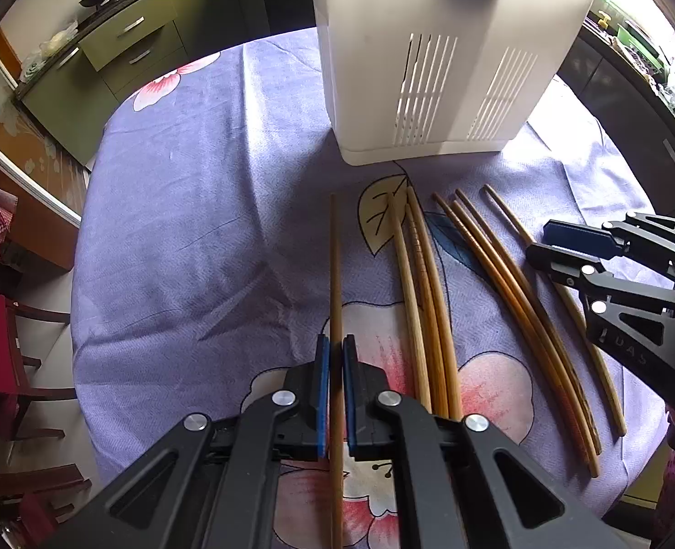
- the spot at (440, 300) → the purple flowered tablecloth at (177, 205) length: 7 inches.
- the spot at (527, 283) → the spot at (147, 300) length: 9 inches.
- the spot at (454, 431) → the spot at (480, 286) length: 4 inches.
